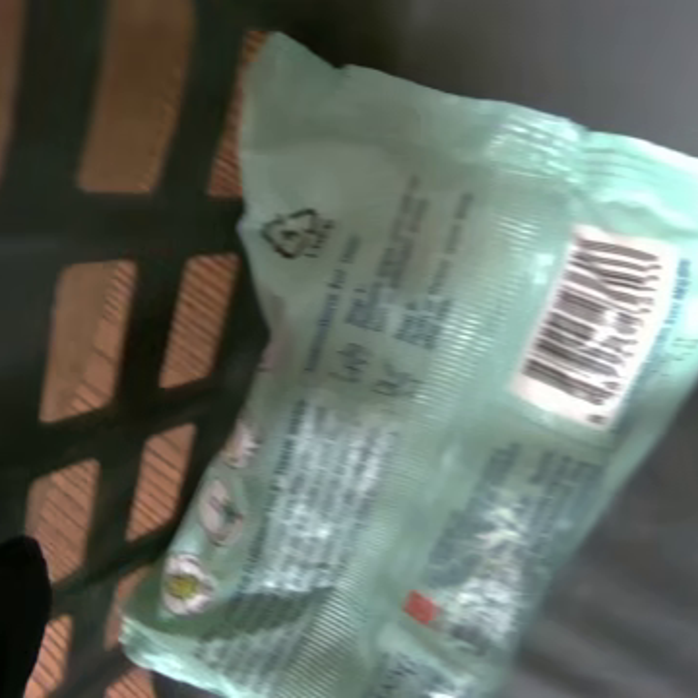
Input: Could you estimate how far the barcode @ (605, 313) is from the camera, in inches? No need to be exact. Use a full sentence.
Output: Along the camera's viewing axis, the barcode @ (605, 313) is 4 in out.
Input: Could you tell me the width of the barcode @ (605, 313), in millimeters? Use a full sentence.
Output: The barcode @ (605, 313) has a width of 16 mm.
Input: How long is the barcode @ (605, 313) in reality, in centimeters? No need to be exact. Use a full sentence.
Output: From one end to the other, the barcode @ (605, 313) is roughly 3 cm.
